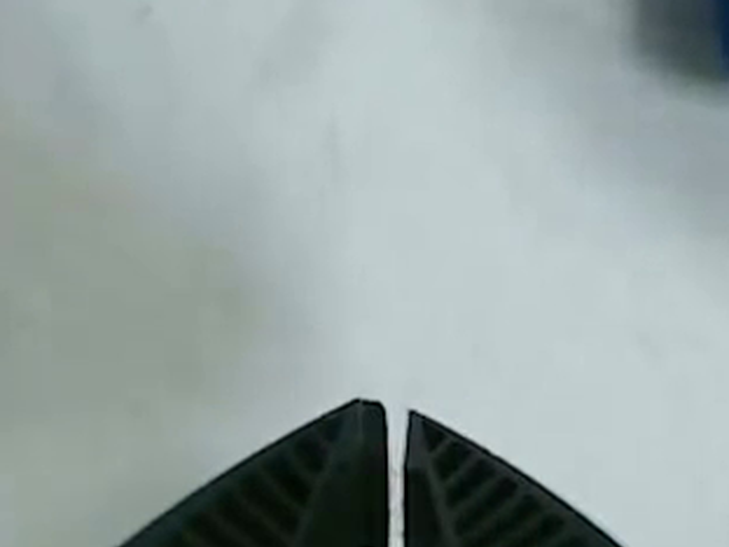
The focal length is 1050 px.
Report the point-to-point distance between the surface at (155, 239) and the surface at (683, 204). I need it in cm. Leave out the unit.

7.7

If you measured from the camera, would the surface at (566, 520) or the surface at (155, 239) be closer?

surface at (566, 520)

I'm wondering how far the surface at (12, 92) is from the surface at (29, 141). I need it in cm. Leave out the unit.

0.7

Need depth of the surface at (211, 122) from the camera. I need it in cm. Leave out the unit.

15.2

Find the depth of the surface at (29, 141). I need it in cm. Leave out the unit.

15.0

